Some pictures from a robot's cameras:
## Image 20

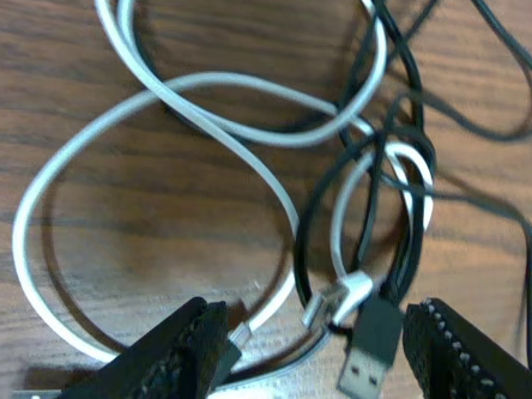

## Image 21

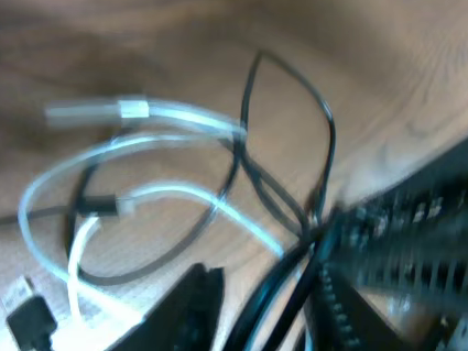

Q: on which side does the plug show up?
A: Left.
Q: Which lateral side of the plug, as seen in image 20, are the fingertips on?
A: Left.
